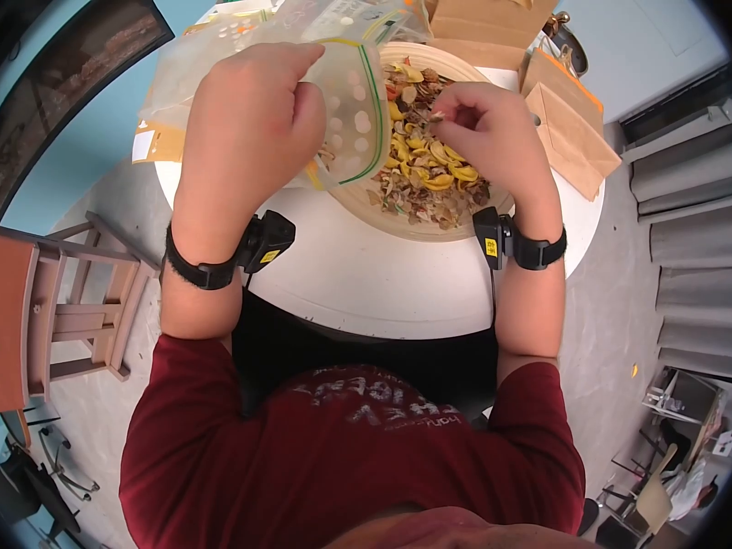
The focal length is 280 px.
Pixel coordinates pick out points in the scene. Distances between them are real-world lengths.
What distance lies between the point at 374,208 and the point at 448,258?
11.8 cm

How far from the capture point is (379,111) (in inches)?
8.65

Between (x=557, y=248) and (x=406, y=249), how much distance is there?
0.592ft

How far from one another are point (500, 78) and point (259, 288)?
52.3 centimetres

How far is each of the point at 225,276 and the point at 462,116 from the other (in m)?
0.265

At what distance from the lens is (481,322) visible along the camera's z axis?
1.151ft

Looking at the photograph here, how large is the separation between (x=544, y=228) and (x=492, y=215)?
0.059m

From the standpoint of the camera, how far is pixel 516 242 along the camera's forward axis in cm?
25.3

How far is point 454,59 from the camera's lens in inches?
12.10

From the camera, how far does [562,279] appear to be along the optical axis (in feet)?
0.850

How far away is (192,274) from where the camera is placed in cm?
17.8

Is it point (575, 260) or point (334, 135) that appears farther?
point (575, 260)

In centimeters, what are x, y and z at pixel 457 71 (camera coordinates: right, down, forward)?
(13.7, -29.2, 31.4)

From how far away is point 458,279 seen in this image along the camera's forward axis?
1.142 feet

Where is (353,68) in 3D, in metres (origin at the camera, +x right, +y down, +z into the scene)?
(-0.009, -0.182, 0.200)

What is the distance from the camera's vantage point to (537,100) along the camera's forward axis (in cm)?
30.5

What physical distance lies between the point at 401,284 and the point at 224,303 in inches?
8.17

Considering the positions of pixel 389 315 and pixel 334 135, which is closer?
pixel 334 135

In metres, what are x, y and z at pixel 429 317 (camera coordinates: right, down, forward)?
(0.079, 0.054, 0.345)

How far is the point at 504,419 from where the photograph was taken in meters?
0.253
